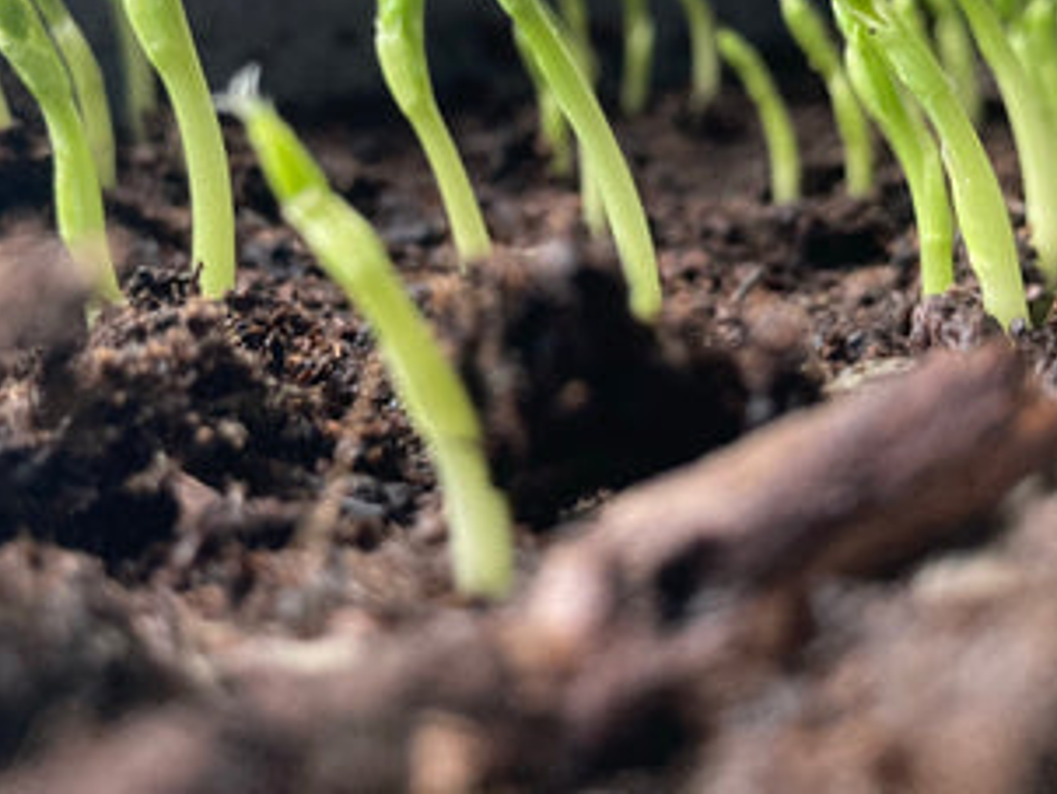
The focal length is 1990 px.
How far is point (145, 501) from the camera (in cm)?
12.8
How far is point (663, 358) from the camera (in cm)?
12.6
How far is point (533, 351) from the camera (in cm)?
12.3
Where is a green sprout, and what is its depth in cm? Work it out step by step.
Pixel: (397, 344)
Edge pixels: (250, 78), (509, 589)
Size in the image = sqrt((509 - 250)**2 + (589 - 78)**2) = 573 px
Physical size ~ 3.4 cm
Depth = focal length * physical size / size in the image = 1990 * 3.4 / 573 = 11.8 cm
